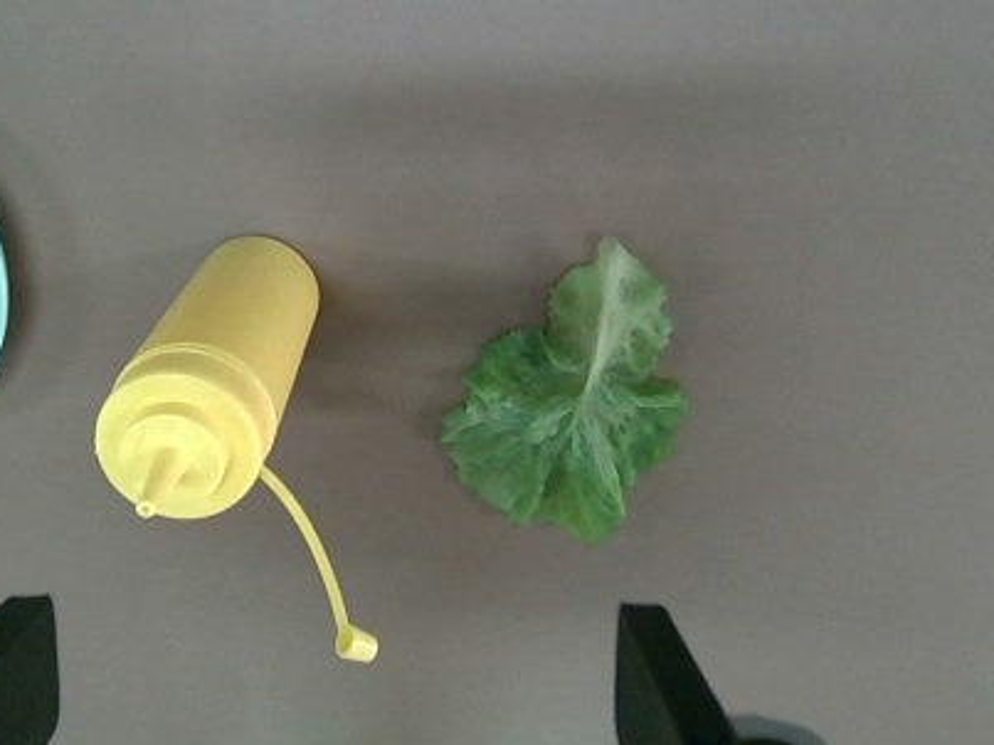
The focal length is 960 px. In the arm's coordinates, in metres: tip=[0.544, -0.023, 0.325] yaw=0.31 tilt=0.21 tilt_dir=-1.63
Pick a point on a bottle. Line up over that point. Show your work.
Bottle: at (191, 413)
Going straight down, the gripper lands at: (429, 195)
Gap right in the picture ~ -0.077 m
Gap up in the picture ~ -0.041 m
Picture right, in the arm's axes = (cos(yaw), sin(yaw)) = (cos(0.31), sin(0.31)) = (0.952, 0.305)
Picture up, in the arm's axes = (-sin(yaw), cos(yaw)) = (-0.305, 0.952)
Move = gap right * picture right + gap up * picture up = -0.077 * (0.952, 0.305) + (-0.041) * (-0.305, 0.952) = (-0.061, -0.063) m
New position = tip + move = (0.544, -0.023) + (-0.061, -0.063) = (0.483, -0.086) m
Distance to move = sqrt((-0.061)**2 + (-0.063)**2) = 0.088 m
Lined up before moving (within 0.02 m)? 0.088 >= 0.02, so no
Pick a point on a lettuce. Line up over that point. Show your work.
Lettuce: at (568, 413)
Going straight down, the gripper lands at: (429, 195)
Gap right in the picture ~ 0.072 m
Gap up in the picture ~ -0.112 m
Picture right, in the arm's axes = (cos(yaw), sin(yaw)) = (cos(0.31), sin(0.31)) = (0.952, 0.305)
Picture up, in the arm's axes = (-sin(yaw), cos(yaw)) = (-0.305, 0.952)
Move = gap right * picture right + gap up * picture up = 0.072 * (0.952, 0.305) + (-0.112) * (-0.305, 0.952) = (0.103, -0.085) m
New position = tip + move = (0.544, -0.023) + (0.103, -0.085) = (0.647, -0.108) m
Distance to move = sqrt(0.103**2 + (-0.085)**2) = 0.134 m
Lined up before moving (within 0.02 m)? 0.134 >= 0.02, so no
